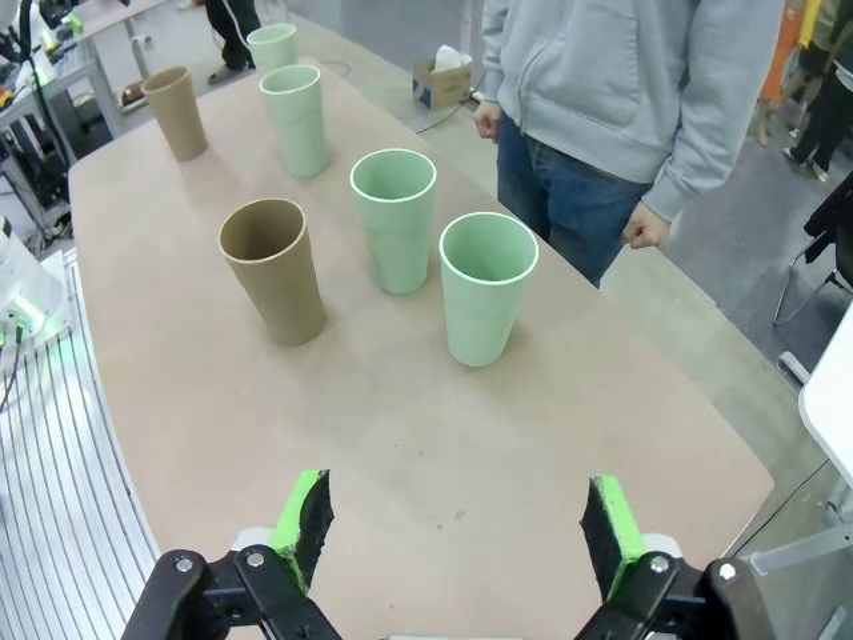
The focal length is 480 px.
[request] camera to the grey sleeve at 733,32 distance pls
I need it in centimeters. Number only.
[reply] 42.4
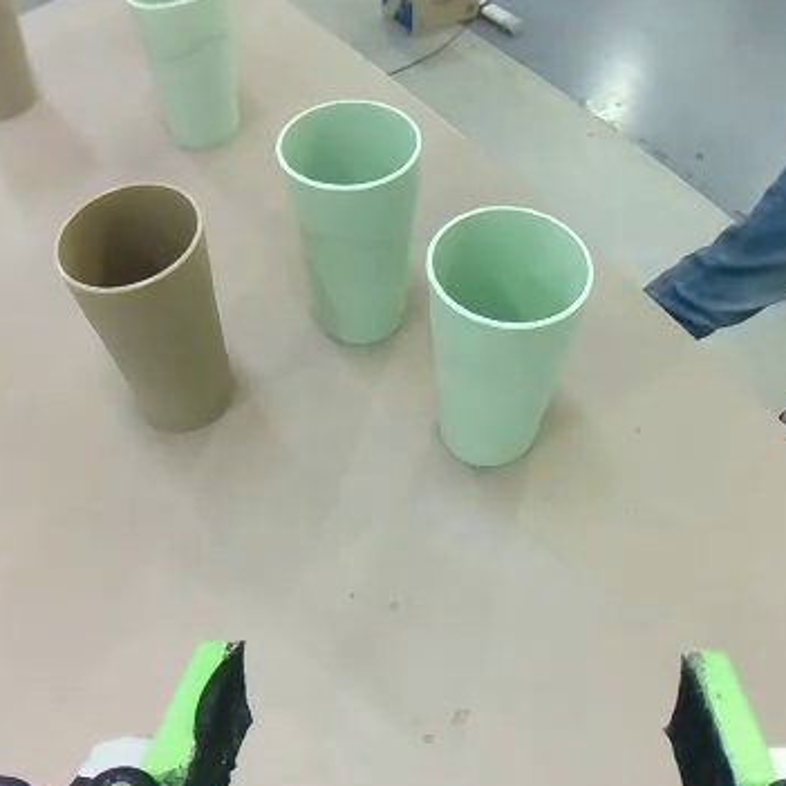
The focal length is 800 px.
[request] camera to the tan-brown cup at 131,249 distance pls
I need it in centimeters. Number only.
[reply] 48.4
